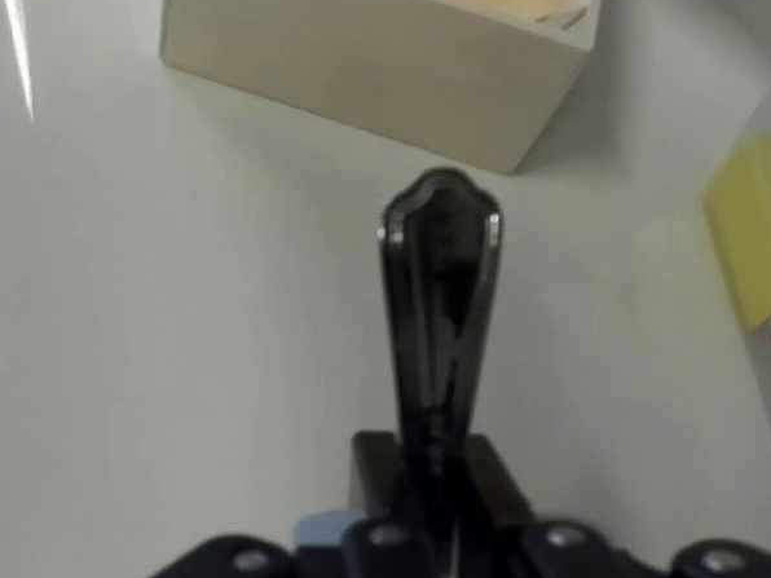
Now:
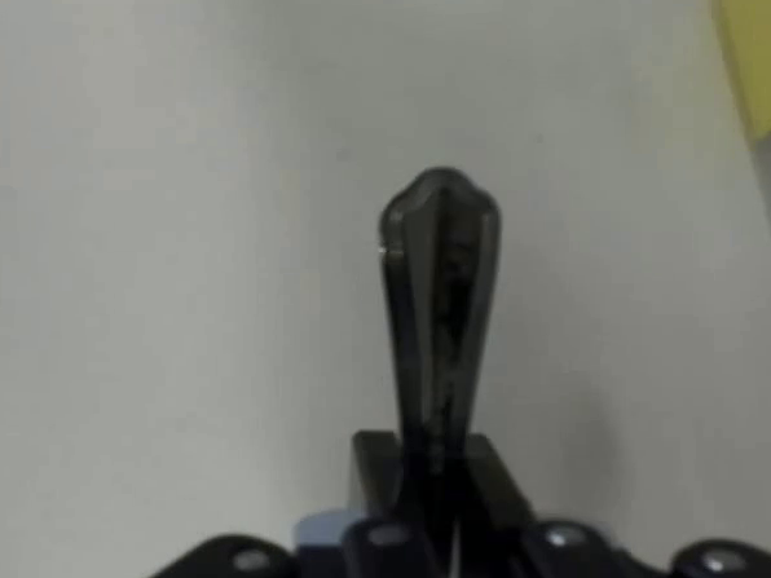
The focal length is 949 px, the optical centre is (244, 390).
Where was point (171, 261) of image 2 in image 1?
[208, 421]
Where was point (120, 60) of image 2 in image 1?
[170, 237]
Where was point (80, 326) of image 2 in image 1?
[122, 478]
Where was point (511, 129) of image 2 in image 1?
[523, 312]
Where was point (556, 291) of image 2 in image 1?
[565, 462]
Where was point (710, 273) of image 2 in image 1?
[709, 451]
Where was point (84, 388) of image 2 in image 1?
[123, 537]
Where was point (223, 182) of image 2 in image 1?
[258, 350]
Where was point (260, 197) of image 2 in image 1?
[292, 364]
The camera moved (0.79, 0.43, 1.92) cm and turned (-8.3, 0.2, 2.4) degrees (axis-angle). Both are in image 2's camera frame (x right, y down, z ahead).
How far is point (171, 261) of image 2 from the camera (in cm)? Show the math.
Match in image 1: (208, 421)
Lens distortion: small
Without the rotation = (208, 421) rotated by (8.3, -0.2, -2.4) degrees = (203, 285)
Disparity in x = 203 - 171 = 32 px
Pixels from centre = 203 - 244 = -41 px
Depth = (focal length × move right - pixels from centre × move ahead) / disparity = (949 × 0.79 - (-41) × 1.92) / 32 = (749.71 - (-78.72)) / 32 = 828.43 / 32 = 25.9 cm
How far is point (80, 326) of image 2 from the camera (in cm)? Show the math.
Match in image 1: (122, 478)
Lens distortion: small
Without the rotation = (122, 478) rotated by (8.3, -0.2, -2.4) degrees = (120, 345)
Disparity in x = 120 - 80 = 40 px
Pixels from centre = 120 - 244 = -124 px
Depth = (focal length × move right - pixels from centre × move ahead) / disparity = (949 × 0.79 - (-124) × 1.92) / 40 = (749.71 - (-238.08)) / 40 = 987.79 / 40 = 24.7 cm
